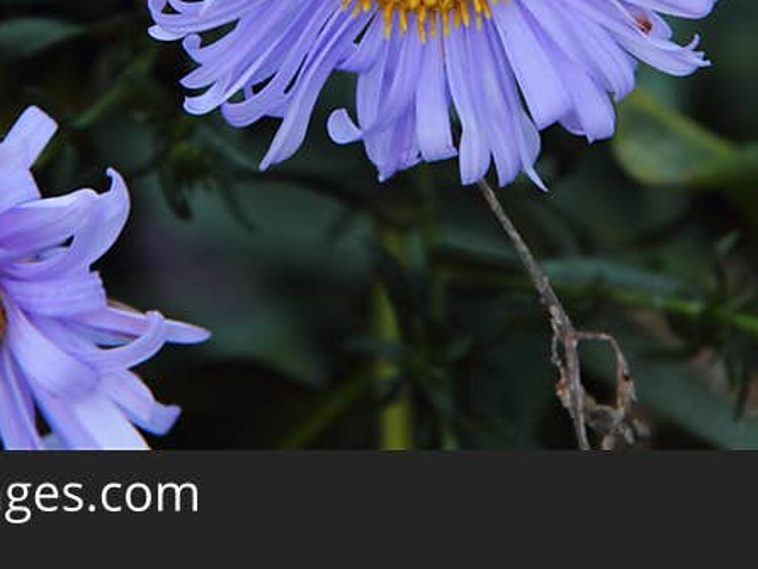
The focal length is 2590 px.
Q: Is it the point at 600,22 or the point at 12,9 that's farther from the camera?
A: point at 12,9
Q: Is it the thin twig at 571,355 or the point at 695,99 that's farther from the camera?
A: point at 695,99
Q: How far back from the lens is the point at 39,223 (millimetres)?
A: 169
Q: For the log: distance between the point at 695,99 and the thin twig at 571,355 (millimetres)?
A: 78
